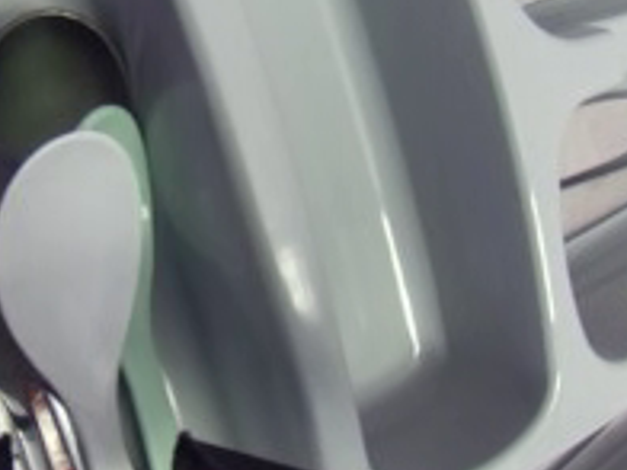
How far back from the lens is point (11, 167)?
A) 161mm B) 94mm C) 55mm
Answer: B)
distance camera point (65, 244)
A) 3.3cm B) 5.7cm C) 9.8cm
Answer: C)
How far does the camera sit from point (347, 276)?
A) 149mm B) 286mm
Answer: A)
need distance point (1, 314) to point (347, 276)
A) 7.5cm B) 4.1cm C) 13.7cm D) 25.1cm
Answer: A)
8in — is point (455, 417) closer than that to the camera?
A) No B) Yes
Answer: B)
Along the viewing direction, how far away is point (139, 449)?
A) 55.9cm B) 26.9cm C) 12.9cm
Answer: C)
